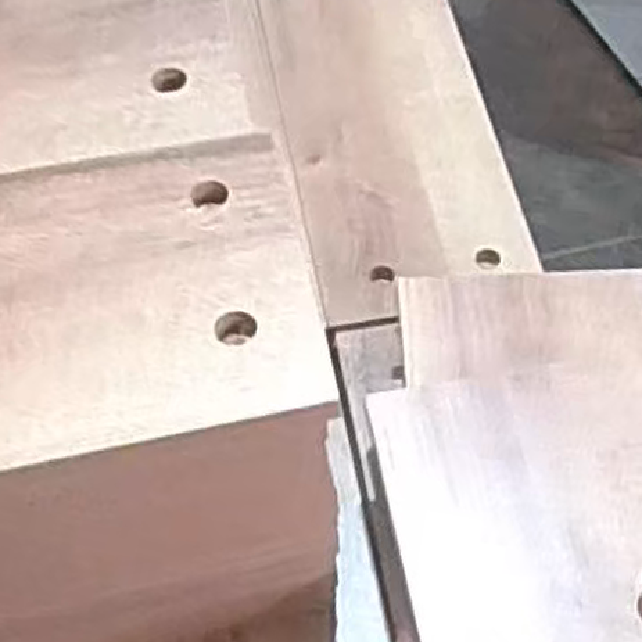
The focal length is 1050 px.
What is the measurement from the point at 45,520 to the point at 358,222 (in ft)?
1.035

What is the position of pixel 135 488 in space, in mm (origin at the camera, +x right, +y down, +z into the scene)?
(-65, 60, 375)

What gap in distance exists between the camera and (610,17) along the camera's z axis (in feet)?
6.947

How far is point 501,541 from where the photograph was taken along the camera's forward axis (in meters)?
0.441

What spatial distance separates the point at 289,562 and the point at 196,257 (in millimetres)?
142

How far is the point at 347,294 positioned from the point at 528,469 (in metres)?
0.190

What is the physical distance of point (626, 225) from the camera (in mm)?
1827

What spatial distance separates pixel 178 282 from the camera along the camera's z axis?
1.266ft

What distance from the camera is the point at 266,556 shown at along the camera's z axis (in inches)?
17.35

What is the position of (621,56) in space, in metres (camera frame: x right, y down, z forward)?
(0.590, -0.514, 2.062)

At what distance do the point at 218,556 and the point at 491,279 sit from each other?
206 mm

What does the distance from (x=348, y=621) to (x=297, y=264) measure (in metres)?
0.198

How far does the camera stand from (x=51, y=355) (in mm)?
370

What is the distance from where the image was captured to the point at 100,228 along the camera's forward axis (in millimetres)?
404

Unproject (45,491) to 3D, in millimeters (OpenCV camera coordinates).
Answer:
(-94, 59, 364)

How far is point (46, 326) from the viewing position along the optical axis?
1.241 feet

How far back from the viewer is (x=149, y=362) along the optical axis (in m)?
0.367
